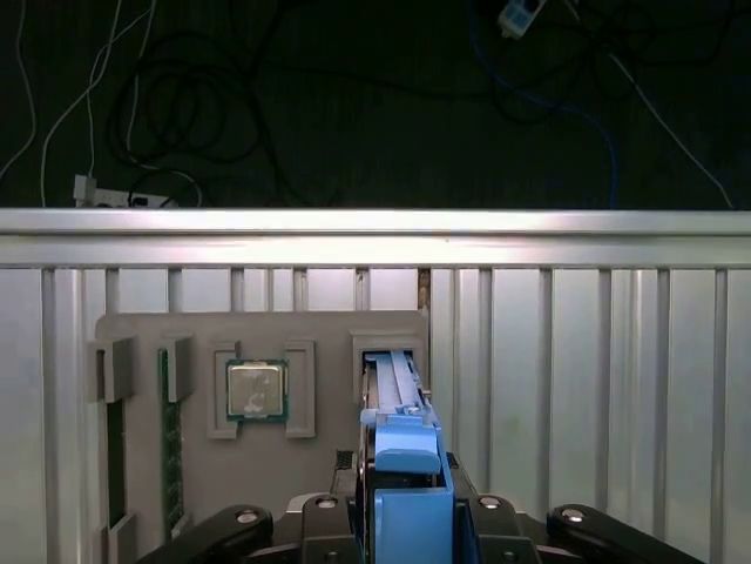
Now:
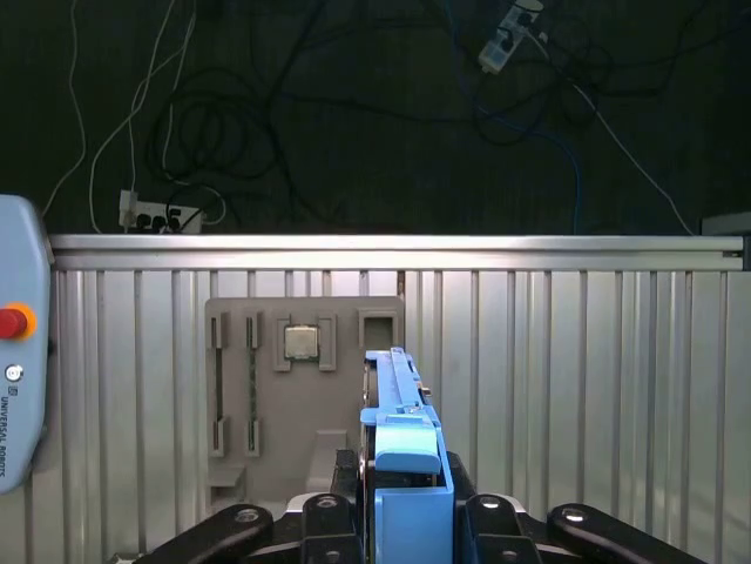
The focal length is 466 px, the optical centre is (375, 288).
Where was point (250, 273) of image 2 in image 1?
[173, 272]
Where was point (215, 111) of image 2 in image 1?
[188, 82]
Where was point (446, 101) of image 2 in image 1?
[460, 72]
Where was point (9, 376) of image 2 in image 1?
out of view
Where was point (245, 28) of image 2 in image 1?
out of view
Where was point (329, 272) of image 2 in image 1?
[304, 270]
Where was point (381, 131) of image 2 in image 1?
[384, 106]
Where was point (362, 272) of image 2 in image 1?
[359, 270]
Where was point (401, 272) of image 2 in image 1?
[424, 270]
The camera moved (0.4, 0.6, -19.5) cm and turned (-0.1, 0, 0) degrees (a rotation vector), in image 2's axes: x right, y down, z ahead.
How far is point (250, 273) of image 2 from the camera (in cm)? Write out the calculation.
Match in image 1: (173, 272)
Lens distortion: small
Corrected for the turn = (173, 272) rotated by (0.1, 0, 0) degrees = (173, 271)
Disparity in x = 173 − 250 = -77 px
Pixels from centre = 173 − 375 = -202 px
Depth = (focal length × move right − pixels from centre × move ahead) / disparity = (466 × 0.4 − (-202) × (-19.5)) / (-77) = (186.4 − 3939) / (-77) = -3752.6 / (-77) = 48.7 cm
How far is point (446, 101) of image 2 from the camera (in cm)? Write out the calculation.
Match in image 1: (460, 72)
Lens distortion: small
Corrected for the turn = (460, 72) rotated by (0.1, 0, 0) degrees = (460, 71)
Disparity in y = 71 − 101 = -30 px
Pixels from centre = 71 − 288 = -217 px
Depth = (focal length × move down − pixels from centre × move ahead) / disparity = (466 × 0.6 − (-217) × (-19.5)) / (-30) = (279.6 − 4231.5) / (-30) = -3951.9 / (-30) = 131.7 cm
